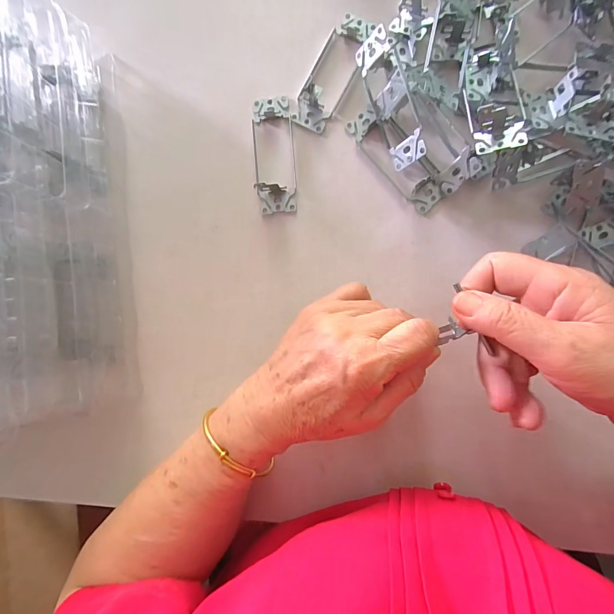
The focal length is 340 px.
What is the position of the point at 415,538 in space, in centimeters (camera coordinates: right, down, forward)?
(6.5, 13.9, 20.6)

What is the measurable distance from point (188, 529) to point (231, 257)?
0.723ft

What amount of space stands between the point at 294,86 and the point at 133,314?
261mm

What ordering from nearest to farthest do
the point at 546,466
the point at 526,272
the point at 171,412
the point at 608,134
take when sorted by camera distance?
the point at 526,272 → the point at 608,134 → the point at 546,466 → the point at 171,412

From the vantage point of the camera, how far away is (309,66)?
310 mm

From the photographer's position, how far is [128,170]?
33.3 centimetres

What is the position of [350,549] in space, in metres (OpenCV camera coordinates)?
(0.026, 0.143, 0.202)

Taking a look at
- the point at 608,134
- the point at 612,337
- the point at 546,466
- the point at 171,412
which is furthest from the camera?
the point at 171,412

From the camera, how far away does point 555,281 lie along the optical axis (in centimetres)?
19.6

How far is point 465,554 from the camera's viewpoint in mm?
199

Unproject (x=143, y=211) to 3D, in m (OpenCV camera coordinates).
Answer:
(-0.159, -0.093, 0.333)

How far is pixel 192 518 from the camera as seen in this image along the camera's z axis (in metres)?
0.247

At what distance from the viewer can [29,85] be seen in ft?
0.879

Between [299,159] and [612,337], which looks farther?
[299,159]

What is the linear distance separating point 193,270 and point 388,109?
0.737 feet

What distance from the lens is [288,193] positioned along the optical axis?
12.29 inches

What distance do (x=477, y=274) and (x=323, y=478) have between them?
21.6 cm

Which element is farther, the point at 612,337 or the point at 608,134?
the point at 608,134

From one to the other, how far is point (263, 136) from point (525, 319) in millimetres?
263

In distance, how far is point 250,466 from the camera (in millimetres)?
245

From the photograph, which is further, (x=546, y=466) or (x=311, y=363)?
(x=546, y=466)

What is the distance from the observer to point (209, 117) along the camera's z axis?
1.071ft

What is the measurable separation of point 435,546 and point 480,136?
0.933 ft
